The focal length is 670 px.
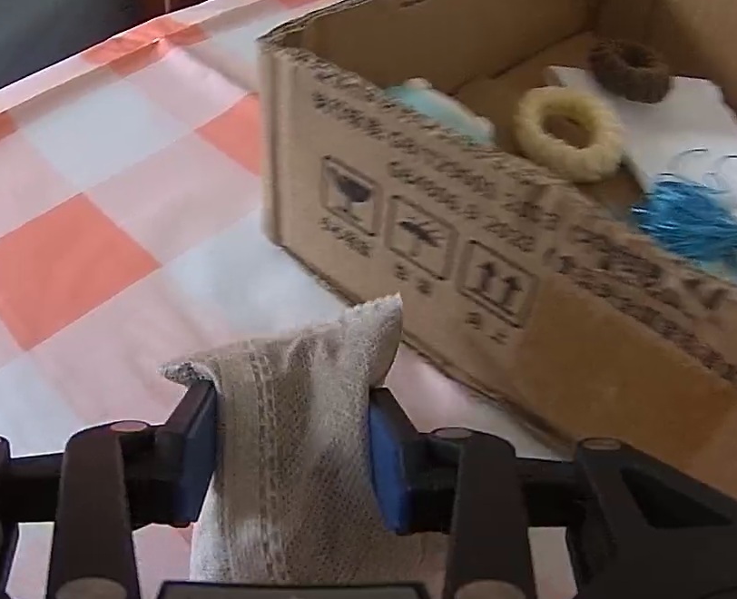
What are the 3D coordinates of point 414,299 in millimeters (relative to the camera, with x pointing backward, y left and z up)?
(-193, -13, 0)

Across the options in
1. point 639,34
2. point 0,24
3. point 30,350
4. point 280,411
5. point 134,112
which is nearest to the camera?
point 280,411

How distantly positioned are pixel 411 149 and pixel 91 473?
0.11 m

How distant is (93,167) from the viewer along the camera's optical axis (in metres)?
0.25

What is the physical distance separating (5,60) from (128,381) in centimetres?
45.5

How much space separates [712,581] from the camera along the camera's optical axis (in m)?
0.06

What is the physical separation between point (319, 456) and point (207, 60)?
0.766 feet

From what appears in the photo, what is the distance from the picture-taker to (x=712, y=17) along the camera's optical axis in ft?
0.98

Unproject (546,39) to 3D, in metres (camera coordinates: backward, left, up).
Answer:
(-0.319, -0.094, 0.130)

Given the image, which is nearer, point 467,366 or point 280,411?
point 280,411

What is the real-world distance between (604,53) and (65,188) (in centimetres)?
23.7

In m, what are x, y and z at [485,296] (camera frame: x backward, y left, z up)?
(-0.172, -0.030, 0.001)

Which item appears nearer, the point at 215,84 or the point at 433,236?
the point at 433,236

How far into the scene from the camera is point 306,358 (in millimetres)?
149

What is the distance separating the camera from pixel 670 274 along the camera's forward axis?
0.430 ft

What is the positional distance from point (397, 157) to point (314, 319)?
68mm

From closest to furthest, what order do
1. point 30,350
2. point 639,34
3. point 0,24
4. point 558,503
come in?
1. point 558,503
2. point 30,350
3. point 639,34
4. point 0,24

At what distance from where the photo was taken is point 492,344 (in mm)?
181

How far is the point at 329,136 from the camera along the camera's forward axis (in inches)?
6.97

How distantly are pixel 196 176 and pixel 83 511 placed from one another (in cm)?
20.0

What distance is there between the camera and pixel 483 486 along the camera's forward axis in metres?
0.09

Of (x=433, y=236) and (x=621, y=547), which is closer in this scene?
(x=621, y=547)

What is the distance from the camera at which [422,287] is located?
187 millimetres
